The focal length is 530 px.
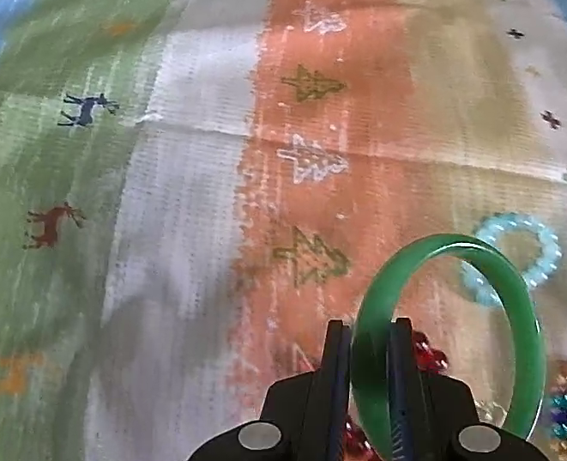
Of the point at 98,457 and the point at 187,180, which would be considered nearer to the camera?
the point at 98,457

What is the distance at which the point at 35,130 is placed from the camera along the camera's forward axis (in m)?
0.291

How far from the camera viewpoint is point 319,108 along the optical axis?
341mm

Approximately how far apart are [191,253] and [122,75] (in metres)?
0.136

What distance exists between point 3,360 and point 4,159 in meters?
0.119

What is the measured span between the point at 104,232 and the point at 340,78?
0.195 metres

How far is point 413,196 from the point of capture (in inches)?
12.50

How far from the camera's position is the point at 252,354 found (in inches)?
9.74

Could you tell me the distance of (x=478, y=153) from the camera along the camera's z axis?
342 mm

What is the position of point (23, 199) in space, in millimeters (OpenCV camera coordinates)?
(-145, -15, 267)

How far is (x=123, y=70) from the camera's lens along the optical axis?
32.5cm

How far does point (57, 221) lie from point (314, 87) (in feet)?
0.622

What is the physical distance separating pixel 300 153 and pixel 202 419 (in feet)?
0.553

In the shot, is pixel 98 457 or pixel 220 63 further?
pixel 220 63

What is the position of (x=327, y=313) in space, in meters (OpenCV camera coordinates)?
(0.022, 0.043, 0.267)

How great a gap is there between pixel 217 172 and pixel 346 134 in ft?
0.295

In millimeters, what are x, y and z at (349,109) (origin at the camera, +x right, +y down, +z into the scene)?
(43, -81, 345)

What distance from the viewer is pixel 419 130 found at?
1.132ft

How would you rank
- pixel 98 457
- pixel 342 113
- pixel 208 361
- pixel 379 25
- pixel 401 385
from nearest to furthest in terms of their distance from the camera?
pixel 401 385 → pixel 98 457 → pixel 208 361 → pixel 342 113 → pixel 379 25

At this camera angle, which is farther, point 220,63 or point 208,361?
point 220,63

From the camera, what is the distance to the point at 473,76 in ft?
1.273

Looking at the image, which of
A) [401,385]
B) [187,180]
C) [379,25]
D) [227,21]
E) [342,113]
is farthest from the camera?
[379,25]

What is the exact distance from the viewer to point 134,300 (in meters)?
0.251
